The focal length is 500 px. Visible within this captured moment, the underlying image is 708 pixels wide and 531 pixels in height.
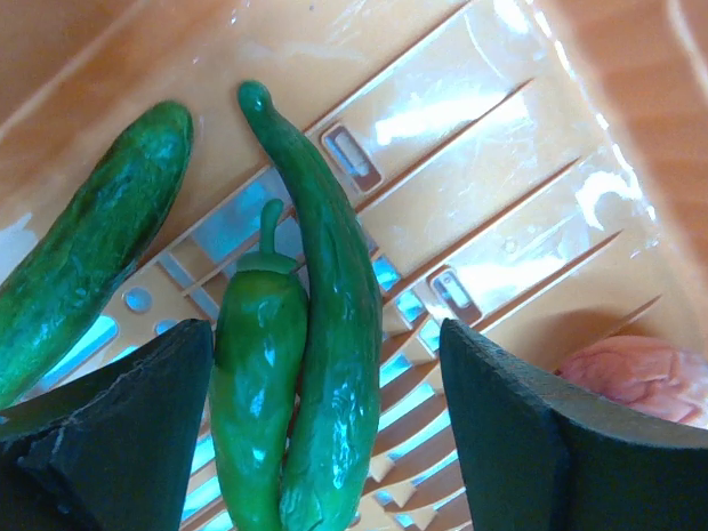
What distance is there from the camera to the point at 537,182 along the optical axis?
17.5 cm

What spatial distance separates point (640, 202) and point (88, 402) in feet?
0.60

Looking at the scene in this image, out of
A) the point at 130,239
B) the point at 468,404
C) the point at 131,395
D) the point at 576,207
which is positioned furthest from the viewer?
the point at 576,207

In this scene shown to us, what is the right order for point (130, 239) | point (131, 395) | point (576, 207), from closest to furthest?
point (131, 395)
point (130, 239)
point (576, 207)

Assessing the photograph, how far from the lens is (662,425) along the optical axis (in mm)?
74

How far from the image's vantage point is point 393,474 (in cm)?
20.5

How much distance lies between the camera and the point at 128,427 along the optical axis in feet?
0.28

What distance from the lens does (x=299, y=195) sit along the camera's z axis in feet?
0.51

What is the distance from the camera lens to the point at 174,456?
111 mm

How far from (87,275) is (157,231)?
0.082ft

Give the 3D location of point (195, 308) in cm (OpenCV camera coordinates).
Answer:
(-5.9, 1.6, 17.9)

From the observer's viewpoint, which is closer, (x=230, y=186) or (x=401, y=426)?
(x=230, y=186)

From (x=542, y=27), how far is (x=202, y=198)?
0.12 metres

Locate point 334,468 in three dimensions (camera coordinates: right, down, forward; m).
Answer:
(-0.006, 0.058, 0.140)

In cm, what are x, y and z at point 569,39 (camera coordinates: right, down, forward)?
(6.7, -7.1, 15.8)

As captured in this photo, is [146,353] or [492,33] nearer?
[146,353]

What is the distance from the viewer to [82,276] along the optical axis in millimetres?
144

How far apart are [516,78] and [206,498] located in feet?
0.65

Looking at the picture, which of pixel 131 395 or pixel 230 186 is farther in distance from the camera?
pixel 230 186

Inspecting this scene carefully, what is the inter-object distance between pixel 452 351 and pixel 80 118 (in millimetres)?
138

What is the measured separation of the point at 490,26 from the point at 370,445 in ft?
0.45

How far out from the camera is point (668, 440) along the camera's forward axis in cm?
6.3

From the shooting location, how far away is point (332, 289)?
5.78 inches
